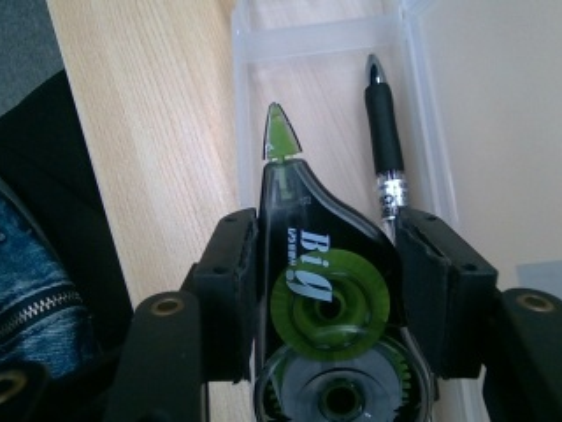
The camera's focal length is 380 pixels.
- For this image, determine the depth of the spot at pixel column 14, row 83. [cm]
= 95.0
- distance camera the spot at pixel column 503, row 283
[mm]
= 146
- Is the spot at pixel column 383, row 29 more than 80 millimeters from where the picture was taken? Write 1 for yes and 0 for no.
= 1
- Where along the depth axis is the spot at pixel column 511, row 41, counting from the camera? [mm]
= 165
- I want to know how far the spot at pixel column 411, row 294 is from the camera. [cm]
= 8.7
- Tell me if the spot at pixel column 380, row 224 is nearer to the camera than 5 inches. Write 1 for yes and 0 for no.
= 0
